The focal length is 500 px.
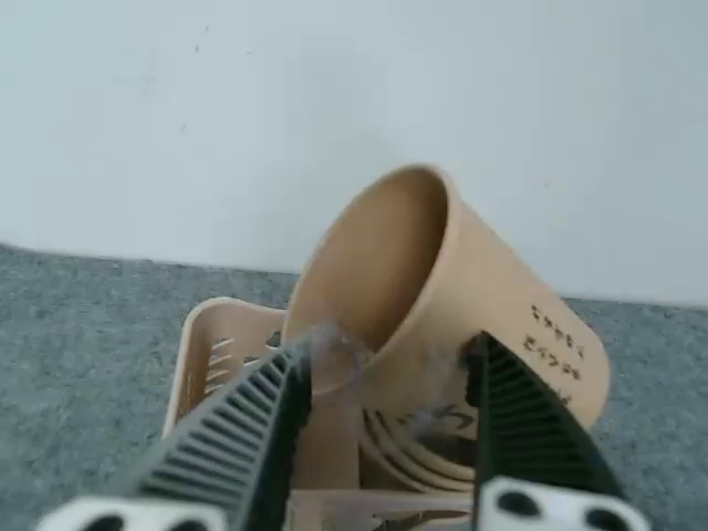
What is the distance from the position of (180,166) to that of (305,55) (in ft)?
0.357

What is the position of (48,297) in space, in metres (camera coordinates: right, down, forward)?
(-0.210, 0.020, 0.345)

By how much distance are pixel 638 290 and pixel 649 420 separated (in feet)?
0.454

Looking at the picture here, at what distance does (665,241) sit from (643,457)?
188mm

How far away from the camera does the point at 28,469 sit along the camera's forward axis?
0.280m

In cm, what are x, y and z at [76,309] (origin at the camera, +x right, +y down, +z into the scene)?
(-19.0, 2.8, 34.5)

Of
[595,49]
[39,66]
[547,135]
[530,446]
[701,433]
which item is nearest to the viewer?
[530,446]

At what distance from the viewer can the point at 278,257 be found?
0.399 m

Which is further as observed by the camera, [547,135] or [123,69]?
[547,135]

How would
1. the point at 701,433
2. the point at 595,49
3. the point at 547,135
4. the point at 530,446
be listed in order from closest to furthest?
1. the point at 530,446
2. the point at 595,49
3. the point at 547,135
4. the point at 701,433

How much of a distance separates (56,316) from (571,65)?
1.205 feet

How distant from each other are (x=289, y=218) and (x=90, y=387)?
0.562 feet

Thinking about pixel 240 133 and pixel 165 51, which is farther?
pixel 240 133

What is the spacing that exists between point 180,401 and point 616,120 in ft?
1.054

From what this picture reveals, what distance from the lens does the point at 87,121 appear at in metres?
0.290

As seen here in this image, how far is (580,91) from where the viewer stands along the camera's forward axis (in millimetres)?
317

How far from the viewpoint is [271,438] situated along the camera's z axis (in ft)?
0.306

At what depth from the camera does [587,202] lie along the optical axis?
0.397 meters

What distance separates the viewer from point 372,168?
34.2cm

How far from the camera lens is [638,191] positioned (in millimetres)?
394

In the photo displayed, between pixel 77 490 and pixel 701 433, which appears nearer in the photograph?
pixel 77 490

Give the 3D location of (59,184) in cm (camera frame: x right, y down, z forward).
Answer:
(-18.7, -5.4, 32.0)

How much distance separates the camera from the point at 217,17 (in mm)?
257
